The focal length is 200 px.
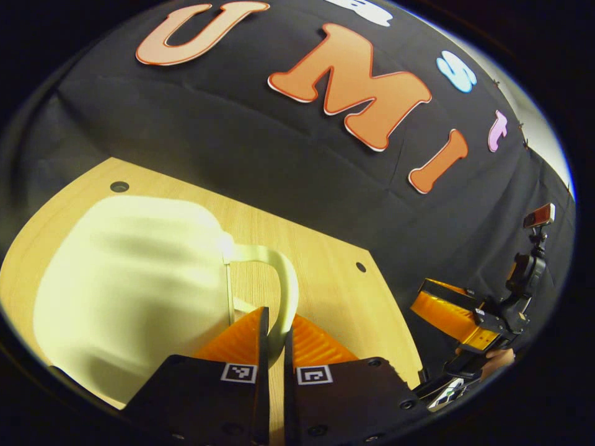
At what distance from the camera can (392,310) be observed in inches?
24.86

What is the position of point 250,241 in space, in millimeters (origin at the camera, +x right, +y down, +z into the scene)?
(-134, 61, 550)

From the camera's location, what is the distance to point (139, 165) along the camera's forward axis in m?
0.476

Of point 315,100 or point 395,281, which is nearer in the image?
point 315,100

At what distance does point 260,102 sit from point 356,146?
29.0cm

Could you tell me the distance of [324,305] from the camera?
49.5cm

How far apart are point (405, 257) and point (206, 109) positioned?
37.76 inches

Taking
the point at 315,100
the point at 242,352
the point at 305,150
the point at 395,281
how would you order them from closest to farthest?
the point at 242,352 → the point at 315,100 → the point at 305,150 → the point at 395,281

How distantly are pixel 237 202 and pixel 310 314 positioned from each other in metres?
0.452

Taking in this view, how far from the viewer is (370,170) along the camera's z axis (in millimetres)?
577

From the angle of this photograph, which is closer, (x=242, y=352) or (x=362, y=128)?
(x=242, y=352)

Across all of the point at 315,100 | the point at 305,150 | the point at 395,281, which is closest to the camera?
the point at 315,100

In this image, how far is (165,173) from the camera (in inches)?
20.47

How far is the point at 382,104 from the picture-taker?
404 millimetres

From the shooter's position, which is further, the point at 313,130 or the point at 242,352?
the point at 313,130

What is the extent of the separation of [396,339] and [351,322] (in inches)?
9.02

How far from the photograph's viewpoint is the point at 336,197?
0.650 metres

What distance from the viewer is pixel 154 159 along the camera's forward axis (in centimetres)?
46.8

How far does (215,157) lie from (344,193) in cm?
42.2

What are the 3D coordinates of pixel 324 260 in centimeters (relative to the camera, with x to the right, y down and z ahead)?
(9.4, 14.4, 66.2)

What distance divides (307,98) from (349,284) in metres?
0.636

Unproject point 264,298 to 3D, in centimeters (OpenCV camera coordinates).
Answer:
(-7.2, 19.7, 42.1)

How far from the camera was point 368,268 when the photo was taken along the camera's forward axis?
0.779 metres
